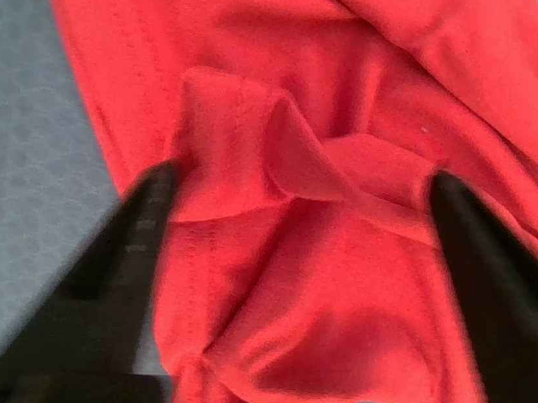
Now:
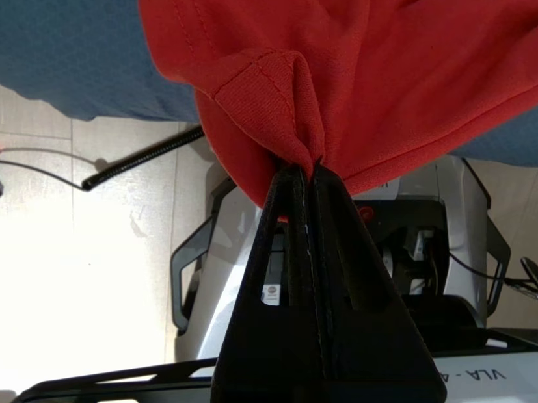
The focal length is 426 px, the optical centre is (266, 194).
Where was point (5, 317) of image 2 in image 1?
out of view
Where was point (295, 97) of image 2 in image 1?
moved
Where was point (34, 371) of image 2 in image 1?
out of view
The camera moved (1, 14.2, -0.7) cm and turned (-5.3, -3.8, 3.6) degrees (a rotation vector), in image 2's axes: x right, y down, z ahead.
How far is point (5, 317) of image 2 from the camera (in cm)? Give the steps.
Match in image 1: out of view, so can't triangulate
Estimated depth ≈ 86.2 cm
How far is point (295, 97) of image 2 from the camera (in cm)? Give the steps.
Match in image 1: it moved, so can't triangulate
Estimated depth ≈ 13.4 cm
